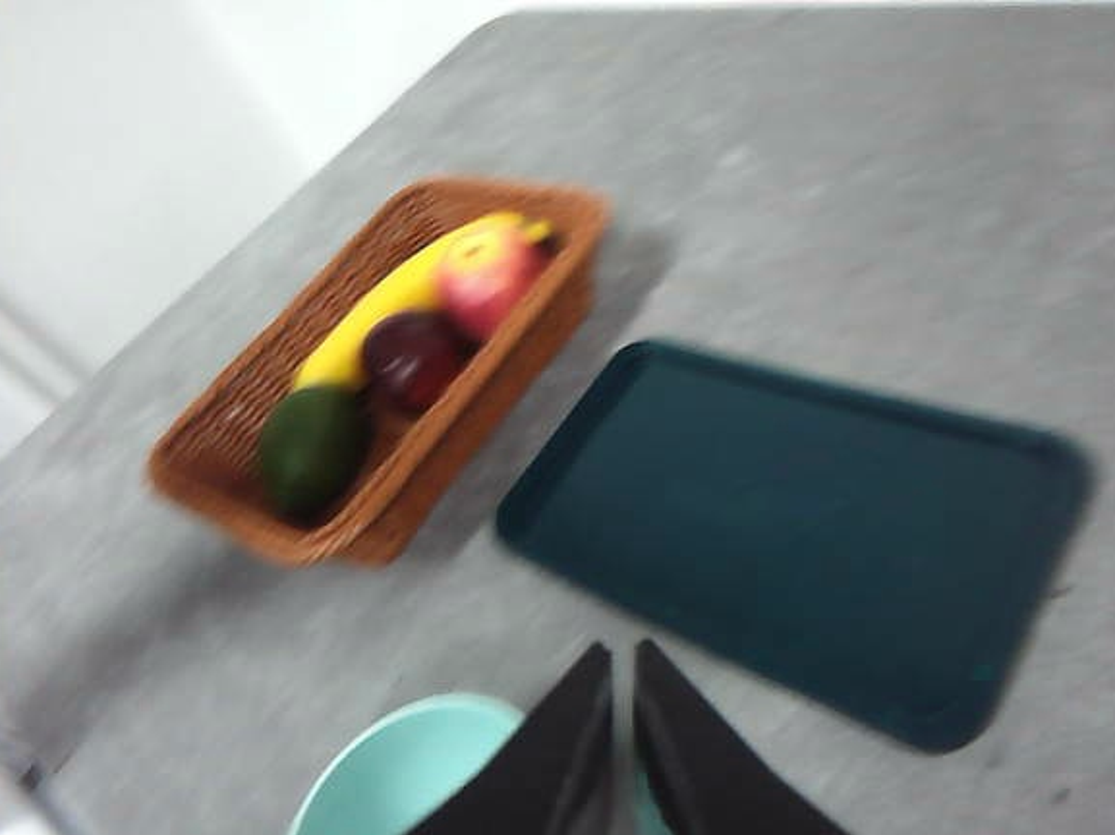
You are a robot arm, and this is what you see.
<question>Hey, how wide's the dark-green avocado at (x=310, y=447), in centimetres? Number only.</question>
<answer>6.0</answer>
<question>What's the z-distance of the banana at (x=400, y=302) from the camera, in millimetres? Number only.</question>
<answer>562</answer>
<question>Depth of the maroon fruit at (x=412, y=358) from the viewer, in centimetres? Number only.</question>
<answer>51.4</answer>
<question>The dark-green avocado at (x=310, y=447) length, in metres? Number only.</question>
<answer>0.084</answer>
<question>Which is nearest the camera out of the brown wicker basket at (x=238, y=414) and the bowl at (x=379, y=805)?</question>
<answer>bowl</answer>
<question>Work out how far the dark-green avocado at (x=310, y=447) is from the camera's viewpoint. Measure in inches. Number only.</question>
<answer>20.0</answer>
